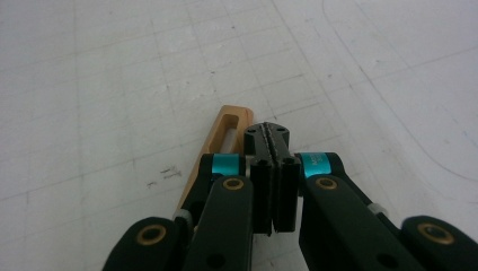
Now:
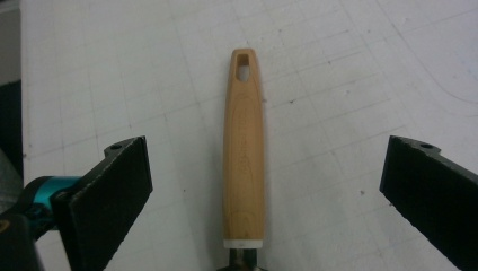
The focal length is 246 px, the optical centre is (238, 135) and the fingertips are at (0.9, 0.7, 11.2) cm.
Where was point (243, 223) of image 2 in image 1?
out of view
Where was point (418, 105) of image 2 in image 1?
[400, 184]
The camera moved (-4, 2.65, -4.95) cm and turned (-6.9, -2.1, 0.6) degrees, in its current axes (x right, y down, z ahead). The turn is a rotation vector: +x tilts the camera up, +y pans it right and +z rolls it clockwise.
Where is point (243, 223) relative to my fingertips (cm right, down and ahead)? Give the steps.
Same point in image 1: out of view, so can't triangulate
Depth: about 12.1 cm
Right of the camera = (x - centre x) * depth / focal length = (243 - 238) * 12.1 / 246 = 0.2 cm
Down from the camera = (y - centre y) * depth / focal length = (223 - 135) * 12.1 / 246 = 4.3 cm
From the fingertips = (right, down, depth) - fingertips = (0.2, 4.3, 12.1) - (0.9, 0.7, 11.2) = (-0.7, 3.6, 0.9) cm
Between the fingers? no
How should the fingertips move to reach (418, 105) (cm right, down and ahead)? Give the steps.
Same point in image 1: (400, 184)
Lens distortion: small
Without the rotation = (400, 184) rotated by (6.9, 2.1, -0.6) degrees = (411, 153)
Shift in y = 153 - 105 = 48 px
Pixels from centre = 153 - 135 = 18 px
Depth = (focal length * move down - pixels from centre * move ahead) / shift = (246 * 2.65 - 18 * (-4.95)) / 48 = (651.9 - (-89.1)) / 48 = 741 / 48 = 15.4 cm
Right of the camera = (x - centre x) * depth / focal length = (418 - 238) * 15.4 / 246 = 11.3 cm
Down from the camera = (y - centre y) * depth / focal length = (105 - 135) * 15.4 / 246 = -1.9 cm
From the fingertips = (right, down, depth) - fingertips = (11.3, -1.9, 15.4) - (0.9, 0.7, 11.2) = (10.4, -2.6, 4.2) cm
Between the fingers? no
